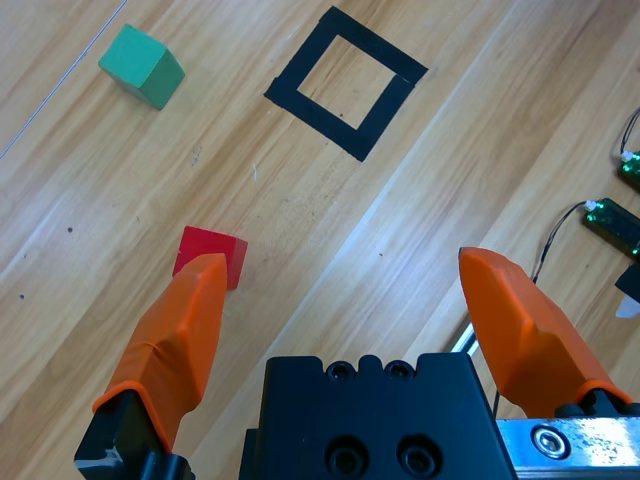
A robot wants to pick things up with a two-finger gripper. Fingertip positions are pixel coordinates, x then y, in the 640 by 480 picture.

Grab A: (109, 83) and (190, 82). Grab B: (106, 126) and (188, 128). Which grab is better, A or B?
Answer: A

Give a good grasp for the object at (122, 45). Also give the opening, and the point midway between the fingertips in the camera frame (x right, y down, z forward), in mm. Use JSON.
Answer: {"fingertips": [[106, 87], [193, 63]], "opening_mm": 75, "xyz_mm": [-142, -141, 329]}

